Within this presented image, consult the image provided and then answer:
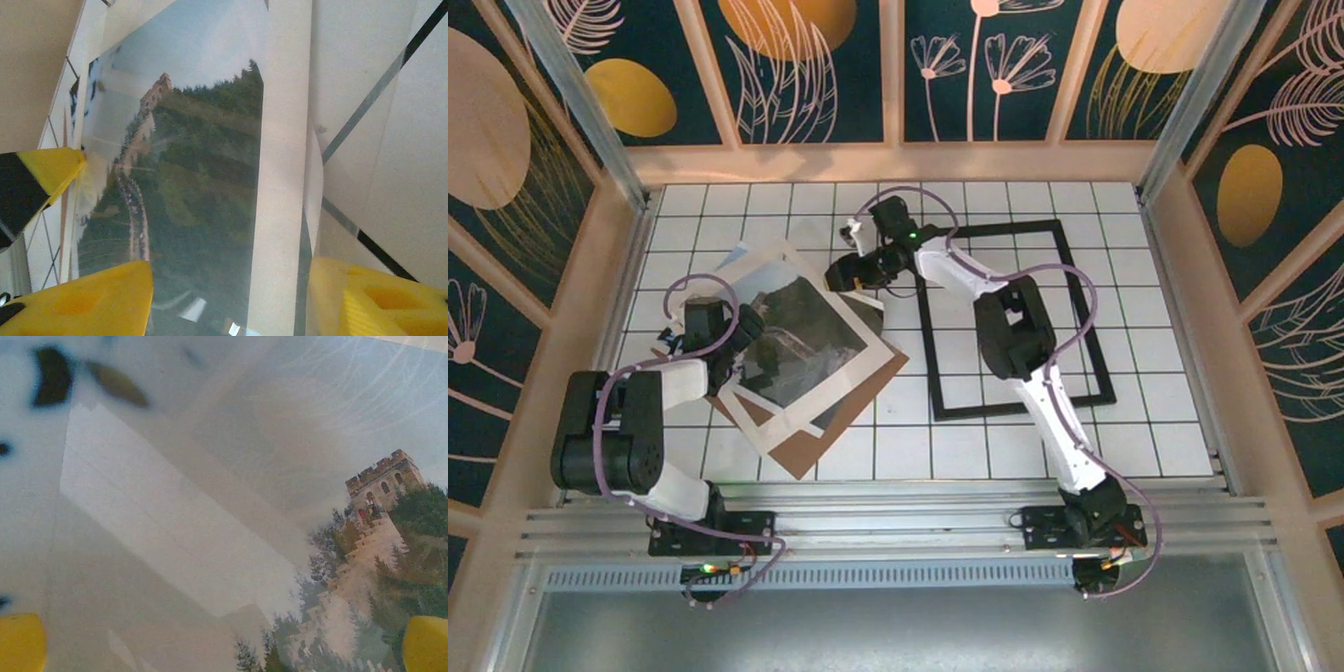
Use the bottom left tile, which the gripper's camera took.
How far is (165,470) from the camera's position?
0.120 metres

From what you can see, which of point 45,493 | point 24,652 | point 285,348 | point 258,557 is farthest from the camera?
point 285,348

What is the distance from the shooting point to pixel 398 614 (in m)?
0.145

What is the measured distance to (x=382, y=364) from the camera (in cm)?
17.3

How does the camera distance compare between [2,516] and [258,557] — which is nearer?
[2,516]

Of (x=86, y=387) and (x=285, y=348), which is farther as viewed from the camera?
(x=285, y=348)

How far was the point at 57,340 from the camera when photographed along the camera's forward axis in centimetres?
11.5

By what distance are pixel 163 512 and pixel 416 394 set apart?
13.9cm

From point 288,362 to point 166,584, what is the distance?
101mm

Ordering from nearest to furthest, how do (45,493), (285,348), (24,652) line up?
1. (24,652)
2. (45,493)
3. (285,348)

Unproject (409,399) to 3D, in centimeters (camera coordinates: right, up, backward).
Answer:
(8.7, 4.9, -17.5)

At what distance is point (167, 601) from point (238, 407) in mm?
73

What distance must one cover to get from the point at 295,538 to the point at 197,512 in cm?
3.8

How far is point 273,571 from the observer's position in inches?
5.04

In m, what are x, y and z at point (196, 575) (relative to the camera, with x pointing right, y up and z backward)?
(-0.009, -0.023, -0.117)

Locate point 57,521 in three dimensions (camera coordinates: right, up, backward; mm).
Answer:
(-47, -5, -105)

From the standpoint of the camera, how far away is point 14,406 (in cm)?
10.6

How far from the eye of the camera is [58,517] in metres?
0.105

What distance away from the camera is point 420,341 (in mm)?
189

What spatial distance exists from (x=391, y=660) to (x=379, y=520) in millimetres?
53

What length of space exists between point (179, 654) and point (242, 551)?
0.124 ft

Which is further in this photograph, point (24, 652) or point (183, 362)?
point (183, 362)

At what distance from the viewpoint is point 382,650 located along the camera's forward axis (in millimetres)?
139
